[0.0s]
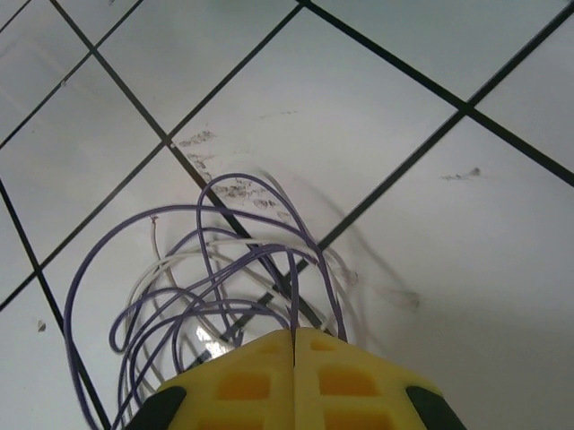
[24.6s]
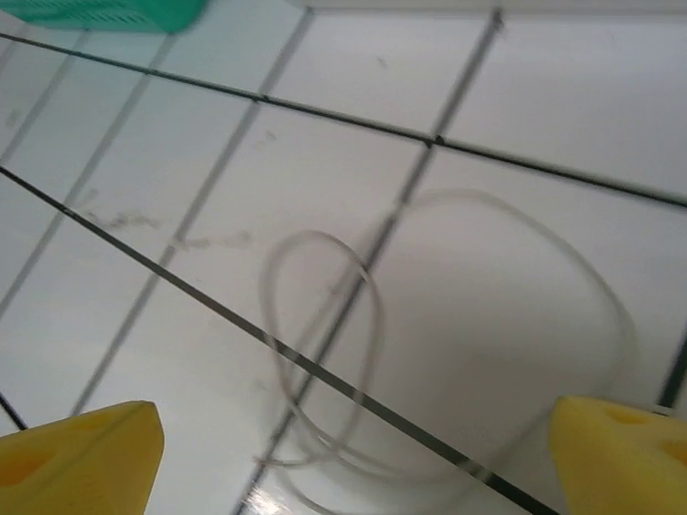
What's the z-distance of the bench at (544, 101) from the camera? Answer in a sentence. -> The camera is 16.0cm from the bench at (544, 101).
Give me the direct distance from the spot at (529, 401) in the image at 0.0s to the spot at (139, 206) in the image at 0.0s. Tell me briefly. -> Estimated: 17.7cm.
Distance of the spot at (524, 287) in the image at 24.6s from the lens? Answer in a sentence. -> Its depth is about 14.2cm.
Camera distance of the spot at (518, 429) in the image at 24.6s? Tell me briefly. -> Maybe 12.9cm.
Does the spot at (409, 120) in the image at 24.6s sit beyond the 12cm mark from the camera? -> Yes.
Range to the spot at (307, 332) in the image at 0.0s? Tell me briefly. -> Somewhere near 8.7cm.
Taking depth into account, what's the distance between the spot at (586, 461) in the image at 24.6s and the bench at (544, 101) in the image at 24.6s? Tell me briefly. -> Looks like 12.8cm.
